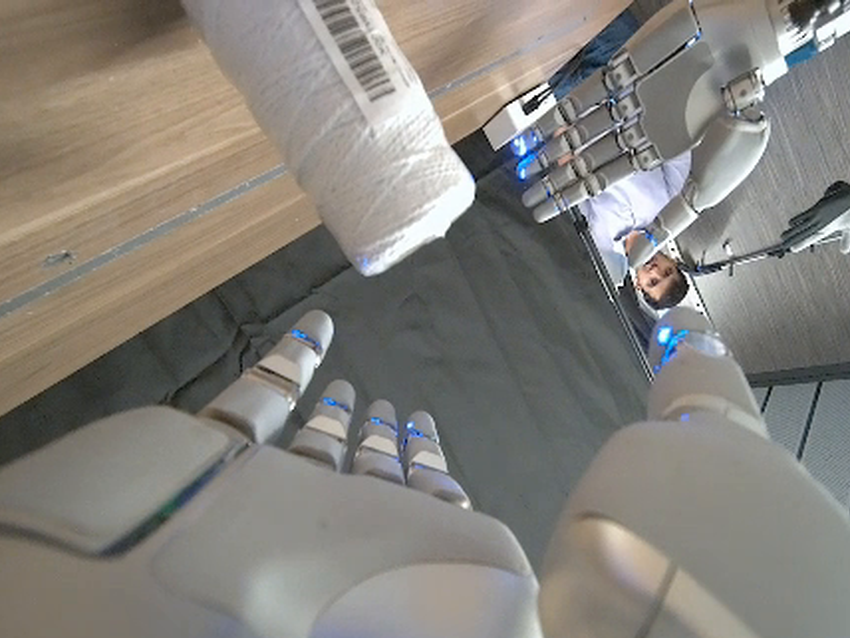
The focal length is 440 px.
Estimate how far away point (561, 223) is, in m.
1.008
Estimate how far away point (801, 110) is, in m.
1.424
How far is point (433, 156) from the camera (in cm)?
13.3
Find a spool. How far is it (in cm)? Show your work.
Position in the image: (332, 116)
Edges: (272, 142), (406, 60)
Size in the image = √((406 − 272)² + (142 − 60)²) = 157 px
Physical size ≈ 4.6 cm
Depth = focal length × physical size ÷ size in the image = 440 × 4.6 ÷ 157 = 12.9 cm
